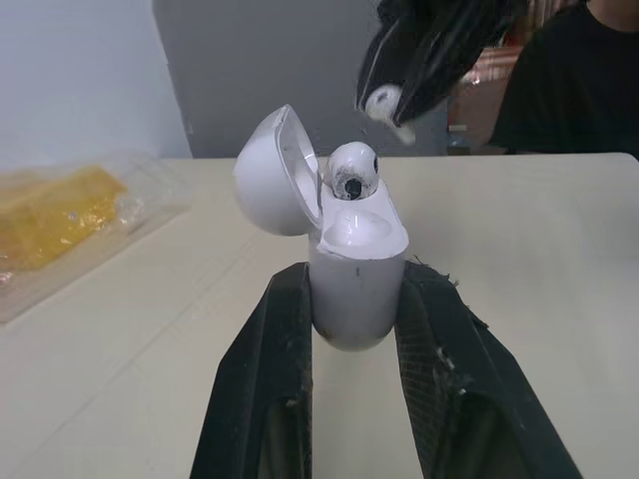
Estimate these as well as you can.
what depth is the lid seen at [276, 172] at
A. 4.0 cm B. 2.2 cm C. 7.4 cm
C. 7.4 cm
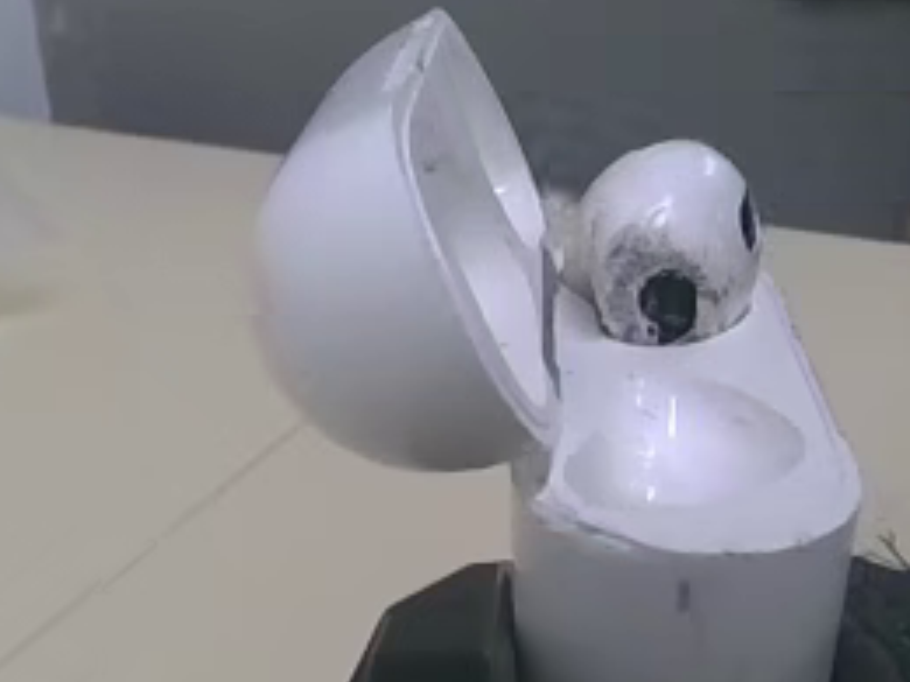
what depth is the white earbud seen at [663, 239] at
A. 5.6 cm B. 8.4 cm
B. 8.4 cm
